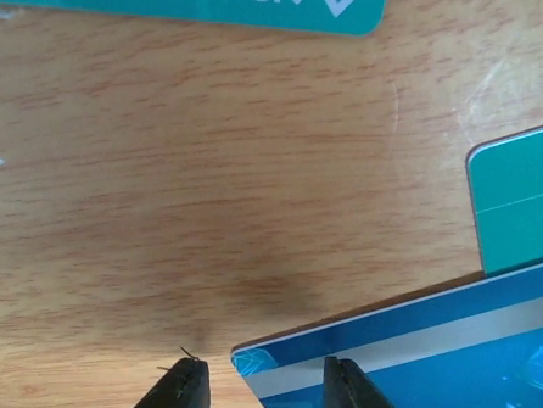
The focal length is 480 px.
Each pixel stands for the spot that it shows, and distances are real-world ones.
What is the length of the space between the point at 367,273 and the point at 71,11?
0.218 feet

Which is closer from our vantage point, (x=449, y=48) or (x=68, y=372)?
(x=449, y=48)

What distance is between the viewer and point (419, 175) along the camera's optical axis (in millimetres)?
80

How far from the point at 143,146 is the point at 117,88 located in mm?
10

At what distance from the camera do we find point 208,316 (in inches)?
3.86

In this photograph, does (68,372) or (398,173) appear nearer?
(398,173)

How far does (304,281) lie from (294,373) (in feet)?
0.08

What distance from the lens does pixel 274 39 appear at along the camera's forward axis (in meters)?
0.07

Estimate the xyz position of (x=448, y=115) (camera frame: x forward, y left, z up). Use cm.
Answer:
(7.5, -2.8, 1.4)

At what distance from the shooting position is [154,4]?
0.222 feet

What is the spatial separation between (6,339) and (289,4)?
92 millimetres

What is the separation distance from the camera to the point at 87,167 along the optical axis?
0.266 feet

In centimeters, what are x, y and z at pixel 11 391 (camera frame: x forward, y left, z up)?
(11.3, 6.3, -4.6)

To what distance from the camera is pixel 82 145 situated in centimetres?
7.9

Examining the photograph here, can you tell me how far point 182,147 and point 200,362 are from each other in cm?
4.2

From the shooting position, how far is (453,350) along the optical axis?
100 millimetres

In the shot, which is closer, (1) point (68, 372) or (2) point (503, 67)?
(2) point (503, 67)

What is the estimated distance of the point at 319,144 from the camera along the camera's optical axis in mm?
78

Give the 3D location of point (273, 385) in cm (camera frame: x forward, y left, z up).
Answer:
(10.7, 0.0, -4.1)

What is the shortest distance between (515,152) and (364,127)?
0.083 ft

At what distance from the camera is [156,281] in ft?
0.31
